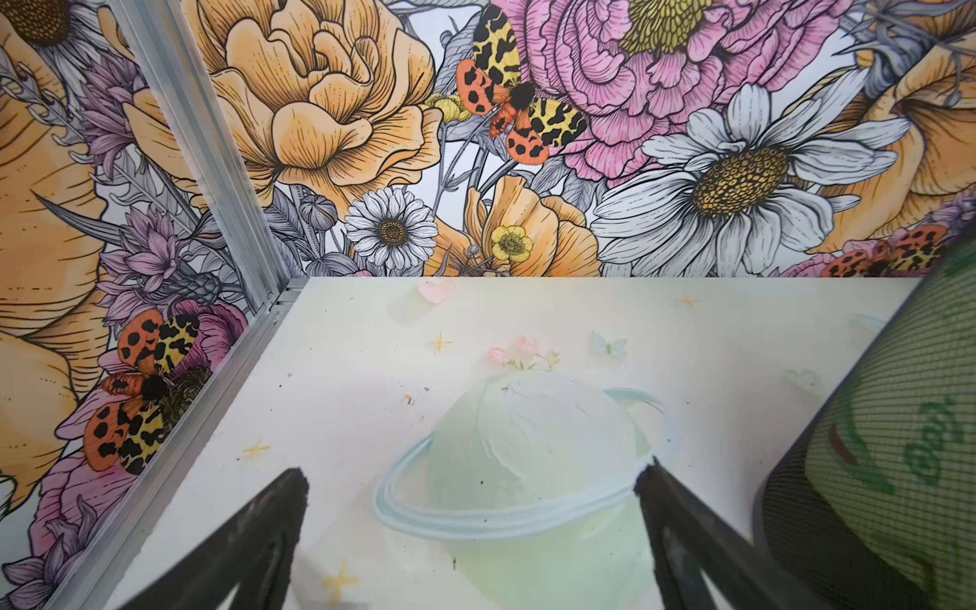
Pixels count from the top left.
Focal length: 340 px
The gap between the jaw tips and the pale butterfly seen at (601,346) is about 32.8 cm.
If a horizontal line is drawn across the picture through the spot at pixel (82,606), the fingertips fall above it.
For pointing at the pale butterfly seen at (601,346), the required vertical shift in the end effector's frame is down.
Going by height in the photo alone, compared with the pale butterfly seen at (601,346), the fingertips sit lower.
